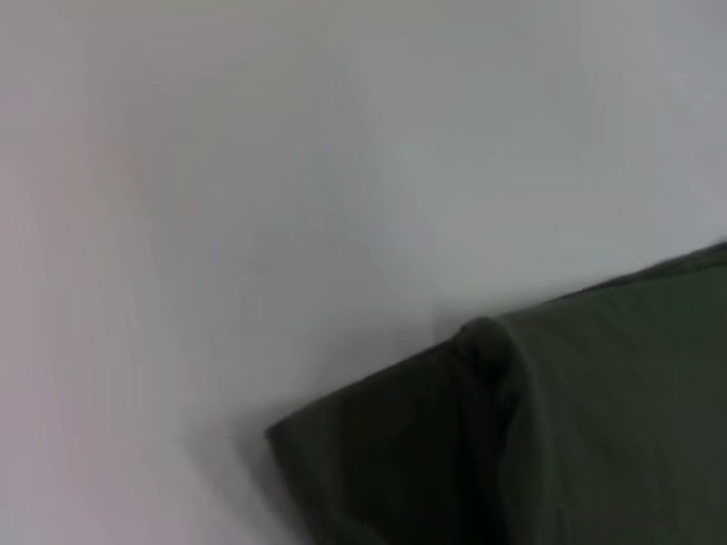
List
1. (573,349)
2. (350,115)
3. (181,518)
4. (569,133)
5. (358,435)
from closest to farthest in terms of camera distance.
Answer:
(181,518) < (358,435) < (573,349) < (350,115) < (569,133)

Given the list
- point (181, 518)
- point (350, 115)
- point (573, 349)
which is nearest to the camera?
point (181, 518)

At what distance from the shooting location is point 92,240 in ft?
0.659

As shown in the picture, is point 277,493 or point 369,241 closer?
point 277,493

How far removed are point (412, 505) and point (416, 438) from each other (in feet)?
0.065

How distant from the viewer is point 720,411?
30.2 centimetres

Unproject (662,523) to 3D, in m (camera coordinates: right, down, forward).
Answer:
(0.110, 0.089, 0.250)

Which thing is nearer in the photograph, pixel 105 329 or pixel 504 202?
pixel 105 329

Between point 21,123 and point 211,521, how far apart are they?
12.9cm

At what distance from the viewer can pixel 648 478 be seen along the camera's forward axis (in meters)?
0.253

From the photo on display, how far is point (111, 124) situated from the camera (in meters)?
0.223

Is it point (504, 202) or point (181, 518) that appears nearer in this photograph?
point (181, 518)

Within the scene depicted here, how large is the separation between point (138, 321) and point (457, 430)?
0.343ft

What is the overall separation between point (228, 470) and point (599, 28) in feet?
1.237

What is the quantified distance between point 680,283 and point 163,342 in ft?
0.810

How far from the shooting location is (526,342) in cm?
22.3

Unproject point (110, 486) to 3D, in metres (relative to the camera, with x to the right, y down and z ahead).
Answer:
(-0.061, 0.052, 0.173)

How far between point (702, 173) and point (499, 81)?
0.151 m

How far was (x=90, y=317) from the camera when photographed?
0.624ft

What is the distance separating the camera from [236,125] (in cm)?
25.0

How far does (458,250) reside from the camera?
0.904ft

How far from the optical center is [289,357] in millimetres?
214

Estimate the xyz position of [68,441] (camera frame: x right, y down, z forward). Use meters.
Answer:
(-0.071, 0.041, 0.173)
